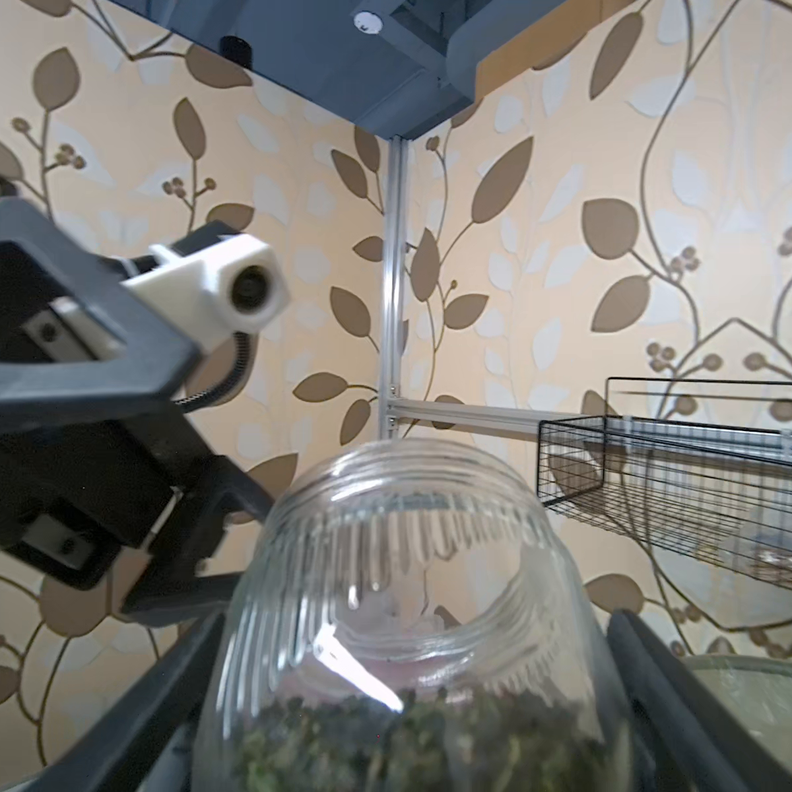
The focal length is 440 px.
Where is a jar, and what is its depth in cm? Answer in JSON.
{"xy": [417, 661], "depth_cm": 7.7}
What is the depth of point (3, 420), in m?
0.105
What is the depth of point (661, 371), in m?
0.549
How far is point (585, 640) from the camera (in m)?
0.083
